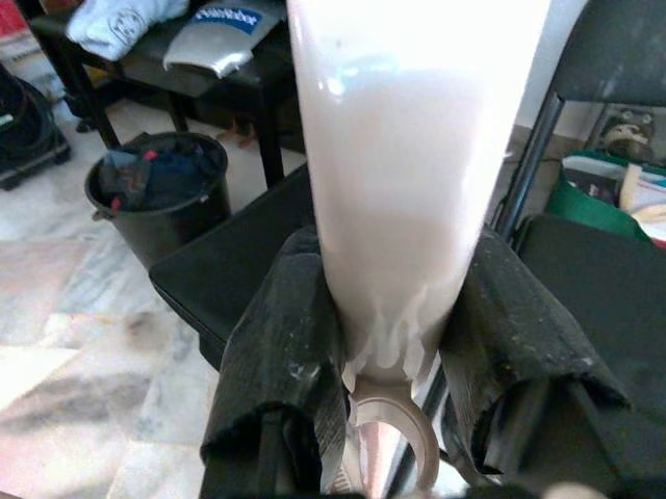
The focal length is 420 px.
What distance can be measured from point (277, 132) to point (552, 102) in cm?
56.5

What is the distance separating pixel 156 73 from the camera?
0.87 m

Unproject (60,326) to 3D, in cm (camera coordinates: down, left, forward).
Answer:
(19.1, 63.7, 96.8)

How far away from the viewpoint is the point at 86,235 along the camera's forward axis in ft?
3.83

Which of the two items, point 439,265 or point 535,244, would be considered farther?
point 535,244

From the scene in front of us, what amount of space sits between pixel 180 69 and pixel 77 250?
638mm

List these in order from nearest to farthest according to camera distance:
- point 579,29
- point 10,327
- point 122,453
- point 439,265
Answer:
1. point 439,265
2. point 579,29
3. point 122,453
4. point 10,327

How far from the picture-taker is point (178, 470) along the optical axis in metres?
0.76

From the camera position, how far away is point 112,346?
92.8 cm

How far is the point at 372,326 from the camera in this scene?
6.8 centimetres

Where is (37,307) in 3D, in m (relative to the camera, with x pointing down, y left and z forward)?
(0.151, 0.717, 1.007)

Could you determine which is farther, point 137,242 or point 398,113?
point 137,242

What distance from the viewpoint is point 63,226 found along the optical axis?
3.924 ft

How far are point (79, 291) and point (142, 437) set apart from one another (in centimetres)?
43.6

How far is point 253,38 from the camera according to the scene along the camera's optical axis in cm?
78.4

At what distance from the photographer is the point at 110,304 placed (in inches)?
39.57

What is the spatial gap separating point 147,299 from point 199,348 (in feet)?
0.69

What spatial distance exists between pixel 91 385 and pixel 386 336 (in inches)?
39.05

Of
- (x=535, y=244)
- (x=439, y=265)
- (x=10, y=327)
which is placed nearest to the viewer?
(x=439, y=265)

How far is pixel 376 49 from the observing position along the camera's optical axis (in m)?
0.06

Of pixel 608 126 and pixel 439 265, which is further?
pixel 608 126

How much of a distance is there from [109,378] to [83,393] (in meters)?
0.05

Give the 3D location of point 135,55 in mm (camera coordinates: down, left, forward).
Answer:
(-392, 414, 867)
